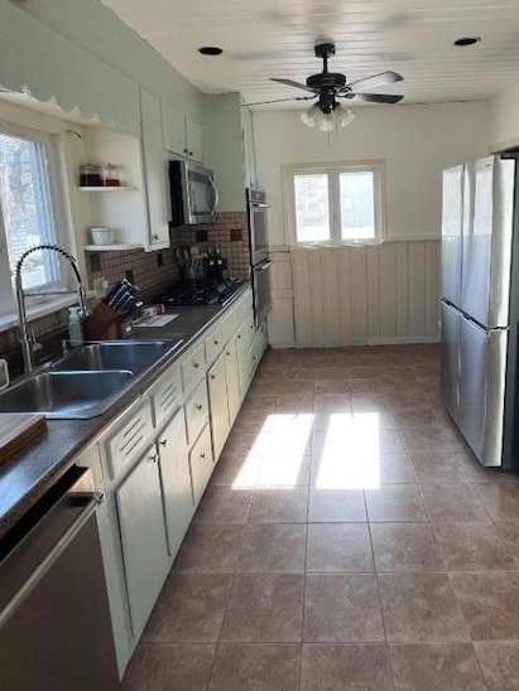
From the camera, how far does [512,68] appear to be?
9.92 feet

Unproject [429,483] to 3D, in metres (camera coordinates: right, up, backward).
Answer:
(0.94, -0.74, -2.50)

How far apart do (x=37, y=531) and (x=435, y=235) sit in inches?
174

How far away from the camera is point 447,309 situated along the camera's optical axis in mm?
2953

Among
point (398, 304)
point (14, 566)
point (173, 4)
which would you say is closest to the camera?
point (14, 566)

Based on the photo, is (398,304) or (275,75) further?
(398,304)

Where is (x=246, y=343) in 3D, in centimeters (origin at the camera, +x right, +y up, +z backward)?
(-8, 4, -371)

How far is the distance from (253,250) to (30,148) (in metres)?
1.93

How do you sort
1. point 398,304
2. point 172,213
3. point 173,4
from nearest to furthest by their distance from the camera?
point 173,4 < point 172,213 < point 398,304

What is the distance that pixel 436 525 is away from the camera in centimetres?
220

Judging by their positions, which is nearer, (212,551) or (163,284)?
(212,551)

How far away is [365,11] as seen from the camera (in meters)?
2.10

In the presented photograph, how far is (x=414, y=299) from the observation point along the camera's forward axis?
15.4 ft

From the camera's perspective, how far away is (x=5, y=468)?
123cm

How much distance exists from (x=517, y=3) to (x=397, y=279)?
9.50ft

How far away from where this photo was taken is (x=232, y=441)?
3155 mm

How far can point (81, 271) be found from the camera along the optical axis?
2.49m

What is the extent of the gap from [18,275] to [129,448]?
79 centimetres

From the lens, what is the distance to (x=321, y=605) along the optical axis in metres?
1.86

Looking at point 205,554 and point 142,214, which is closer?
point 205,554

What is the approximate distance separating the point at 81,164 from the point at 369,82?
166cm

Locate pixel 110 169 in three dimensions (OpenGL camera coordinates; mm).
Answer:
(-815, 989, -2518)

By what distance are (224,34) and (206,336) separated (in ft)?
5.65
